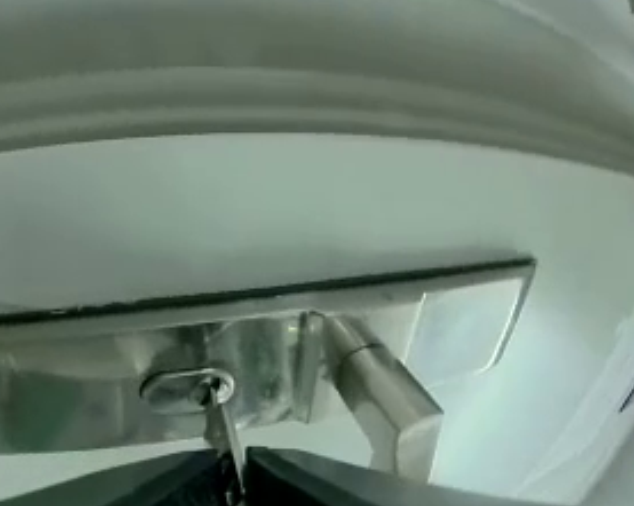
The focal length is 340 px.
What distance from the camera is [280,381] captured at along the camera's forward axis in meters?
0.143

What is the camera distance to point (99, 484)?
63 millimetres

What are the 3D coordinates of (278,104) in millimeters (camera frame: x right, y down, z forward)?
(-14, -62, 138)

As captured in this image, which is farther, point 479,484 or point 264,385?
point 479,484

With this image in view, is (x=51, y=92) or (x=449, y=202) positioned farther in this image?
(x=449, y=202)

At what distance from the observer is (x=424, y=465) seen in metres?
0.132

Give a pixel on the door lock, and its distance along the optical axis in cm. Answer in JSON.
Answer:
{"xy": [188, 383], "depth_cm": 12.6}

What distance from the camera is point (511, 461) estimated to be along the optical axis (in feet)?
1.219

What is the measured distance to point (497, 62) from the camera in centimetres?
21.5

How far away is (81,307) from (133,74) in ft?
0.310

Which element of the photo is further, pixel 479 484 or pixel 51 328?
pixel 479 484

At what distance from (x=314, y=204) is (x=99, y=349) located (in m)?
0.096

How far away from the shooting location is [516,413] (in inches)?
11.85

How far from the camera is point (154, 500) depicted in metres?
0.063

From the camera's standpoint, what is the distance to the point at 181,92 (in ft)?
0.399

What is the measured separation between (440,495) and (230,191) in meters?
0.105

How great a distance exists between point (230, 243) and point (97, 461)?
0.463 ft

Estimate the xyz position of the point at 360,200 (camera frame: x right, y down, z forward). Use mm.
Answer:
(17, -21, 138)
